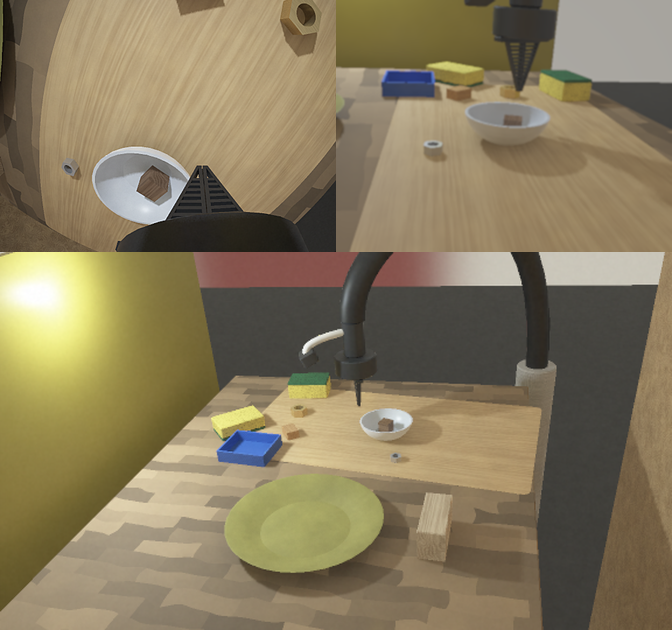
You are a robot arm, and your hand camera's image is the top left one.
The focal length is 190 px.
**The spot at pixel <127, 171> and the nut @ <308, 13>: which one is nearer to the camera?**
nut @ <308, 13>

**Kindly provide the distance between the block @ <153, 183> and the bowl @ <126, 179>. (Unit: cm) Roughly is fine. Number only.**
5

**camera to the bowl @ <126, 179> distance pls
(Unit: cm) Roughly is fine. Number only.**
20

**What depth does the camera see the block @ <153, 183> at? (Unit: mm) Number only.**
172

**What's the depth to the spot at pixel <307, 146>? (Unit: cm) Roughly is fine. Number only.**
17

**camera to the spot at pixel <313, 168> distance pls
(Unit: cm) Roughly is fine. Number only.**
18

